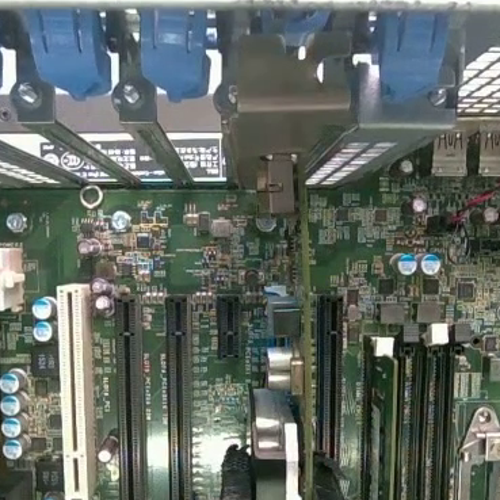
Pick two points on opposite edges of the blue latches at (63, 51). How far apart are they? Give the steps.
True size ≈ 1.2 cm
Edges: (35, 59), (103, 42)
Size in pixels = √((103 − 35)² + (59 − 42)²) = 70 px
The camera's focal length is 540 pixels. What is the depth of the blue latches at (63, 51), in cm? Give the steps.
Distance from the camera = focal length × true size ÷ size in pixels = 540 × 1.2 ÷ 70 = 9.3 cm
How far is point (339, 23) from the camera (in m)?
0.102
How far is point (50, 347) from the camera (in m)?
0.215
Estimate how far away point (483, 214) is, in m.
0.208
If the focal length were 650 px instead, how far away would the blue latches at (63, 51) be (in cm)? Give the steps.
Distance from the camera = focal length × true size ÷ size in pixels = 650 × 1.2 ÷ 70 = 11.1 cm
